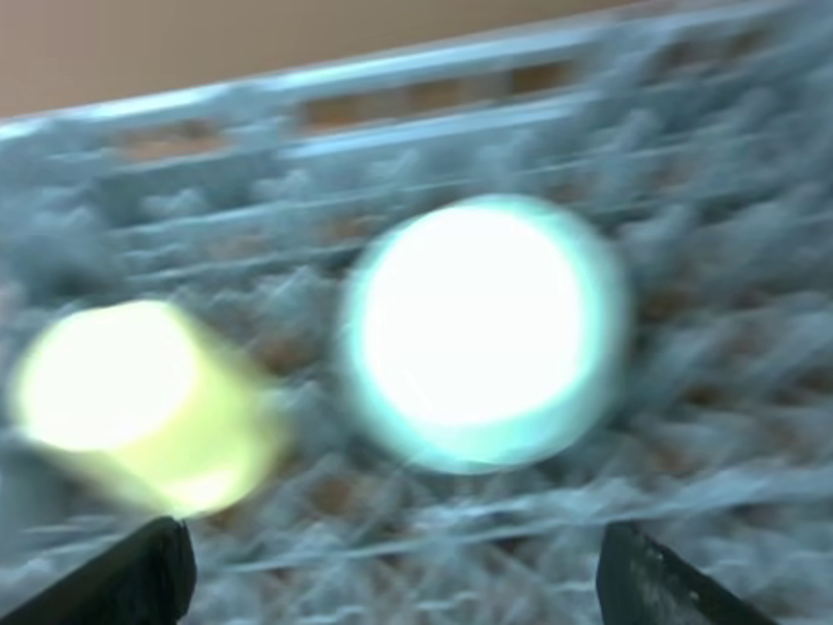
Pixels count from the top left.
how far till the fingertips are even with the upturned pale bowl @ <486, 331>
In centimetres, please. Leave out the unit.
13.6
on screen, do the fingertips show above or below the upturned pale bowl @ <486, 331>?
below
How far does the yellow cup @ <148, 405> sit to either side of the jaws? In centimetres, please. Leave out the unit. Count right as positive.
-8.5
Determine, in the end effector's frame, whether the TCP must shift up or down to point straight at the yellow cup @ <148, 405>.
down
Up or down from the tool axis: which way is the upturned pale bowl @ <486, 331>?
down
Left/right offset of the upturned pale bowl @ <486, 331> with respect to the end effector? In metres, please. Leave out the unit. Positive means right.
+0.036
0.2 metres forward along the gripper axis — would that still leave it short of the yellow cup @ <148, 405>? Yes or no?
no
